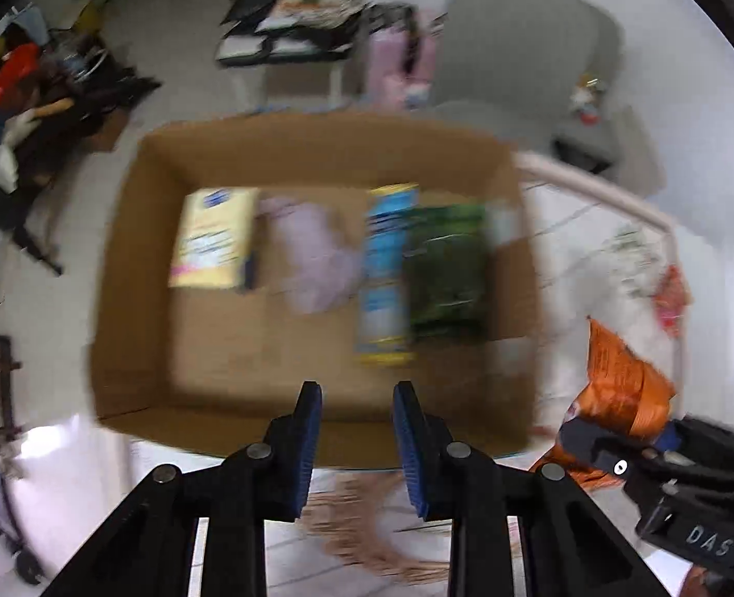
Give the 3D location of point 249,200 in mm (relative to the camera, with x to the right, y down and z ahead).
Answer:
(-104, -88, 260)

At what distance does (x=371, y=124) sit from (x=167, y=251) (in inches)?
9.07

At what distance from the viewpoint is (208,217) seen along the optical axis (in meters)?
0.249

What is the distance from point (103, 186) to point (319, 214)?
1465 mm

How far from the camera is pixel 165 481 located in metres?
0.057

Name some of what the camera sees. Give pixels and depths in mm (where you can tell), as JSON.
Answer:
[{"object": "blue packet", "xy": [384, 271], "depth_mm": 278}, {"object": "yellow packet", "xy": [216, 237], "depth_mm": 248}, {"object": "green packet", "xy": [449, 271], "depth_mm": 268}, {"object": "grey armchair", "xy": [524, 48]}, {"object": "woven straw mat", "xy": [368, 529], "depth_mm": 261}, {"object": "open cardboard box", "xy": [135, 265]}]

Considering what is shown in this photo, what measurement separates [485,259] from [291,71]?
1457 mm

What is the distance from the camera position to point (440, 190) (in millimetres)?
320

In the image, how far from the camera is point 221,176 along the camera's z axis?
29.7cm

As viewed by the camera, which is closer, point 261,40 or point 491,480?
point 491,480

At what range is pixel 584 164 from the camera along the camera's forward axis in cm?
92.1

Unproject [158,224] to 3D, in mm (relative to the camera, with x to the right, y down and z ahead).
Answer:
(-204, -75, 258)

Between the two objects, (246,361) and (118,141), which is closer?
(246,361)

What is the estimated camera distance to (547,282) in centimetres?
32.2

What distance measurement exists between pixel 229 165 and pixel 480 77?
2.271ft

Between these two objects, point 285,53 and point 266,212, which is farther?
point 285,53

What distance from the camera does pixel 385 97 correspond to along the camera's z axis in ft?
2.710

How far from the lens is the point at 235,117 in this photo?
0.724 feet
